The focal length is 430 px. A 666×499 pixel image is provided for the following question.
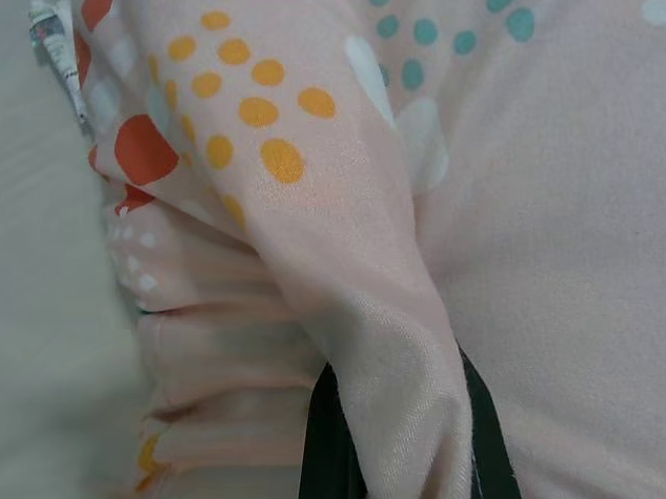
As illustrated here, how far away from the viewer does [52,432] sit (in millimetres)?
196

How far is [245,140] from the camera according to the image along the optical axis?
0.075 m

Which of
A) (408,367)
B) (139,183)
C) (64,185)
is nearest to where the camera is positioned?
(408,367)

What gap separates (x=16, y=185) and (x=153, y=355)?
0.195 m

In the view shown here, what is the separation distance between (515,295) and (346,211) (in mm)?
41

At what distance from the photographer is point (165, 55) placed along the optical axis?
0.296ft

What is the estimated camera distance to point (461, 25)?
9.9 cm

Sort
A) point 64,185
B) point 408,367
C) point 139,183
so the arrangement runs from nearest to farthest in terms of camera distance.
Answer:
point 408,367, point 139,183, point 64,185

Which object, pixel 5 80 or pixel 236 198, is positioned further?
pixel 5 80

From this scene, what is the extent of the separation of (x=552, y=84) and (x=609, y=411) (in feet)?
0.217

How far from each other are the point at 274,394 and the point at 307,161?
0.212 feet

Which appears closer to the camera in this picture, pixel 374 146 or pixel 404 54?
pixel 374 146

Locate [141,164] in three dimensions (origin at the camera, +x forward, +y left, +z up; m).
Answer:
(0.127, 0.057, 0.025)

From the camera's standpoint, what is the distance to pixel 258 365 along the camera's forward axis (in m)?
0.110

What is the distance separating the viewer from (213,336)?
11.8 cm

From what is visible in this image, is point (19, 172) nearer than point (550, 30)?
No

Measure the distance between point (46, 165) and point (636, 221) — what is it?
0.957 ft

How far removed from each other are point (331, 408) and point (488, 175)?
0.191ft

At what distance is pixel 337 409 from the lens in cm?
6.7

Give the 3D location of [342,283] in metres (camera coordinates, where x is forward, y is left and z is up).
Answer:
(0.066, -0.001, -0.005)

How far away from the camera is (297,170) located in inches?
2.90

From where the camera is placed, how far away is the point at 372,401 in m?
0.064

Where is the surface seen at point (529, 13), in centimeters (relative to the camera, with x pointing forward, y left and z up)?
(9.2, -4.2, 5.1)
